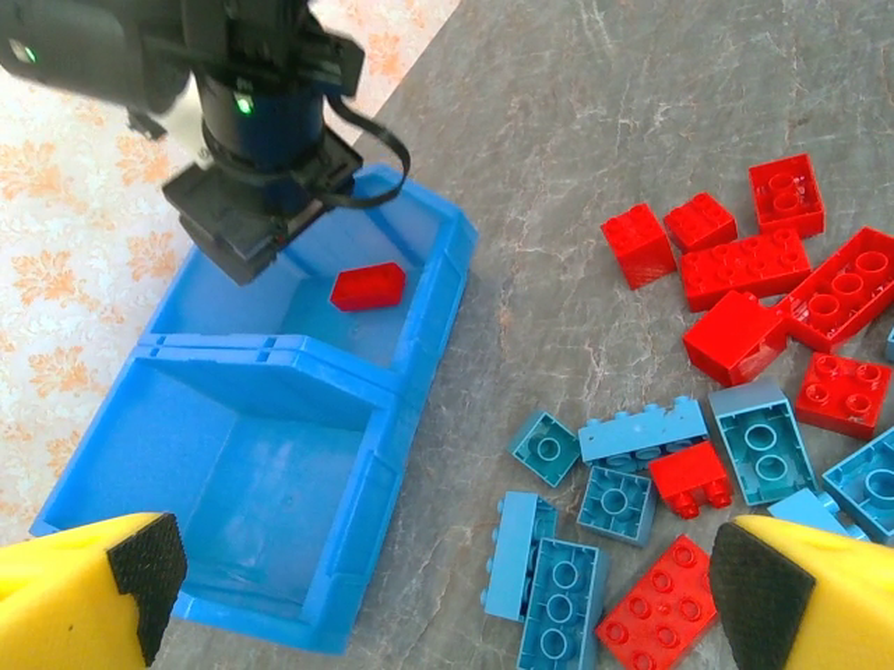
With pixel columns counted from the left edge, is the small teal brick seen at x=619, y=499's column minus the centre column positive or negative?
positive

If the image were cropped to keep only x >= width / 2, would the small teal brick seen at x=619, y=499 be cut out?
no

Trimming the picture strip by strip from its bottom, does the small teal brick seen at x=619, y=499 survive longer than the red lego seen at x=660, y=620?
yes

